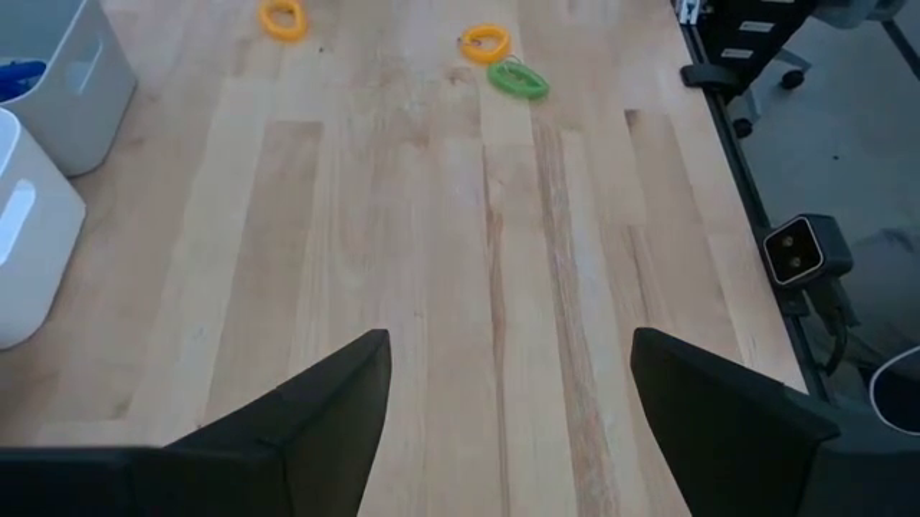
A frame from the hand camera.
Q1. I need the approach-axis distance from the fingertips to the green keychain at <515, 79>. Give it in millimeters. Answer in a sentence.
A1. The forward offset of the green keychain at <515, 79> from the gripper's fingertips along the approach axis is 384 millimeters.

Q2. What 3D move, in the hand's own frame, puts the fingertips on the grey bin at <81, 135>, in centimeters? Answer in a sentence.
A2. Move the gripper 29.0 centimeters left, 2.8 centimeters up and 25.0 centimeters forward.

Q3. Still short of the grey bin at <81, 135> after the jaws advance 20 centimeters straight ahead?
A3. yes

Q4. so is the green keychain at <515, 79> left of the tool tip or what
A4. no

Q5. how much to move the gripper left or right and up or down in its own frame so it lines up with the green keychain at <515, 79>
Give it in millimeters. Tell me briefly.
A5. Shift 38 millimeters right and 69 millimeters up.

